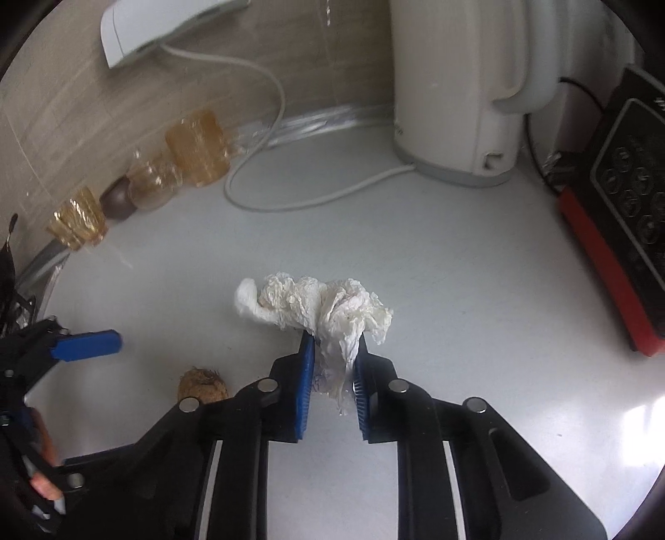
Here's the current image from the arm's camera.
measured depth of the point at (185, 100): 10 inches.
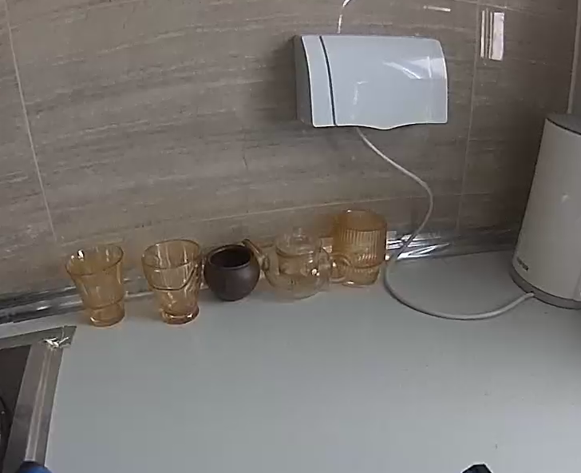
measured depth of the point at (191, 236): 26 inches.
